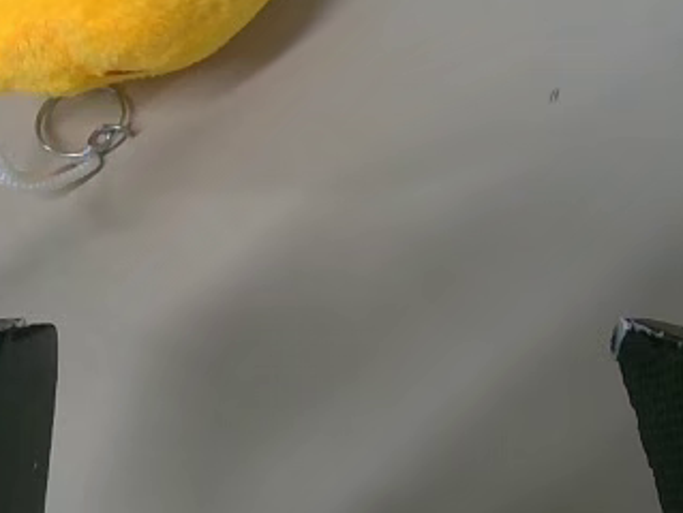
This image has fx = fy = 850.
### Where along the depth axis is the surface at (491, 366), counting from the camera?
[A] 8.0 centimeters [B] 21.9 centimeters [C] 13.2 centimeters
[C] 13.2 centimeters

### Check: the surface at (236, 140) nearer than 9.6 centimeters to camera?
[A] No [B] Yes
[A] No

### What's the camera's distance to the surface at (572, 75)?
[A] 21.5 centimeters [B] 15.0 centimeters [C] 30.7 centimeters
[B] 15.0 centimeters

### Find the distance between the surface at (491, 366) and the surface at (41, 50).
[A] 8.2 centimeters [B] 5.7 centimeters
[A] 8.2 centimeters

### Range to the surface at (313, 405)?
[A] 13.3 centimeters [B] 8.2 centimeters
[A] 13.3 centimeters

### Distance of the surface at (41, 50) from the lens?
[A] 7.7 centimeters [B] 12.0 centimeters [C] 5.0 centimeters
[B] 12.0 centimeters

